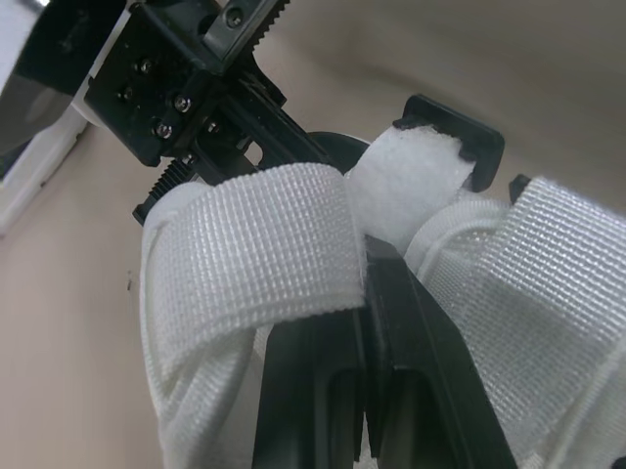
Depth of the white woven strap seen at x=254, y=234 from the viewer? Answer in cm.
Its depth is about 5.8 centimetres.
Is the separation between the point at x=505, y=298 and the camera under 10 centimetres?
Yes.
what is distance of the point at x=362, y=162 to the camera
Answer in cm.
Depth: 10.2 centimetres.
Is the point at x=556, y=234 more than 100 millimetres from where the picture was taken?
No.
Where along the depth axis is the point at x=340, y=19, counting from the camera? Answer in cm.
19.2 centimetres.
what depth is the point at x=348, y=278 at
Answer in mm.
About 64 millimetres from the camera.
